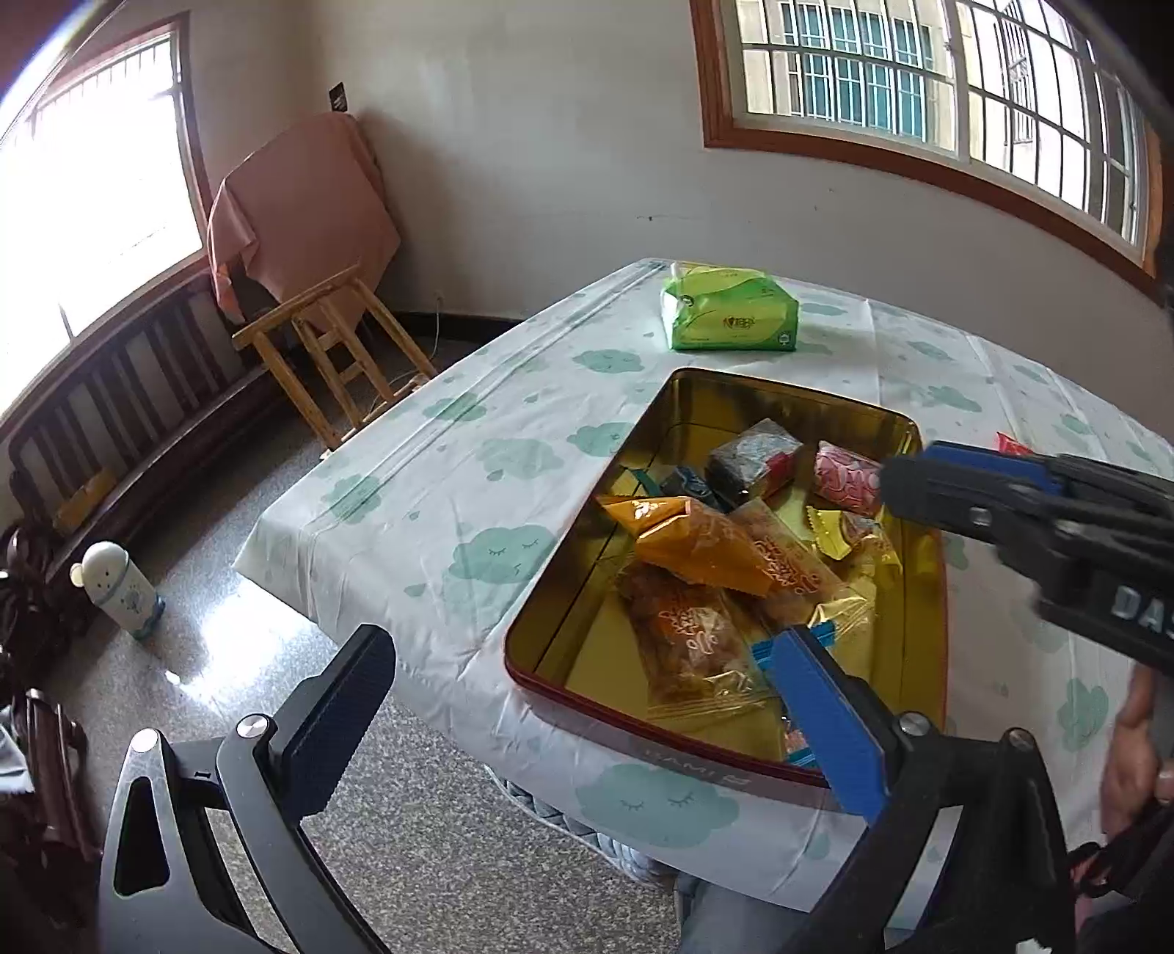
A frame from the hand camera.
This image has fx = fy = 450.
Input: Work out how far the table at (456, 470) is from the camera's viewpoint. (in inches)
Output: 12.9 inches
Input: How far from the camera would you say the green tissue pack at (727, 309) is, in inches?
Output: 15.7 inches
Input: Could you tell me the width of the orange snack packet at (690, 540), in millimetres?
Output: 35 millimetres
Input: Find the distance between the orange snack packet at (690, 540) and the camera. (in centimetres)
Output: 19.2 centimetres
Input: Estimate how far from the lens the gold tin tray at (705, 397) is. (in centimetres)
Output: 30.7 centimetres
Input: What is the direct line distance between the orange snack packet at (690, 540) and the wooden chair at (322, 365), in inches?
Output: 39.5 inches
